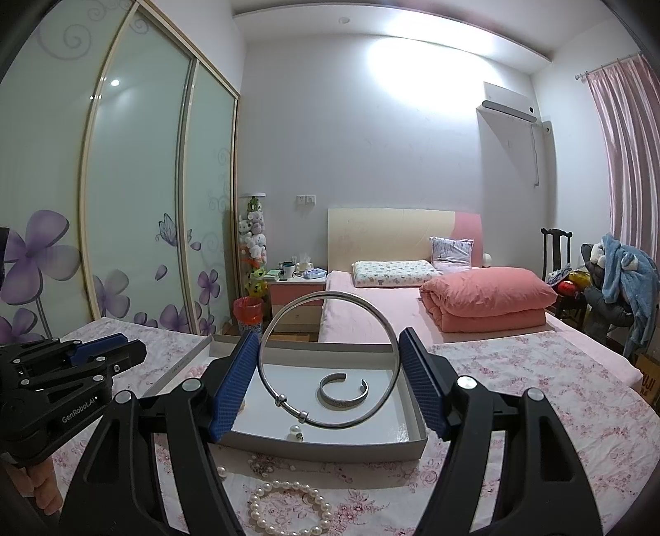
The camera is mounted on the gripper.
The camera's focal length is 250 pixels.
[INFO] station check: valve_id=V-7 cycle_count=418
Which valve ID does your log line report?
V-7

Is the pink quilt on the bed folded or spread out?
The pink quilt is folded up on the bed.

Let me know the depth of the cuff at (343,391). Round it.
The camera is 1 foot from the cuff at (343,391).

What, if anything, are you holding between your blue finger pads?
I am holding a thin silver bangle.

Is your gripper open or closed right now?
Partly open

